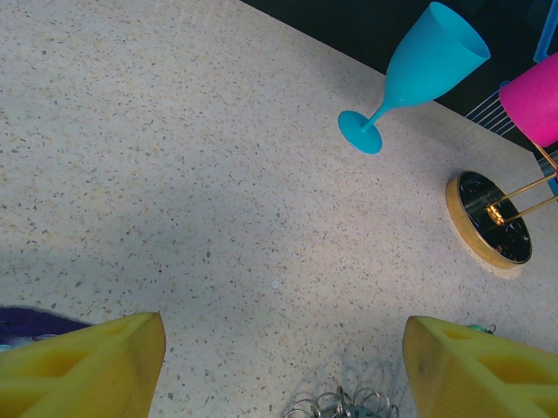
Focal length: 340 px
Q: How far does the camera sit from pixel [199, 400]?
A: 22.8 centimeters
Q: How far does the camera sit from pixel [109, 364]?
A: 6.7 centimeters
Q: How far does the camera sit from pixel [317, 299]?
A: 31.0 centimeters
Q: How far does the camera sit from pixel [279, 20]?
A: 52.1 centimeters
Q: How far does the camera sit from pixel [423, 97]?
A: 38.1 centimeters
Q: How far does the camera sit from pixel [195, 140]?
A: 33.2 centimeters
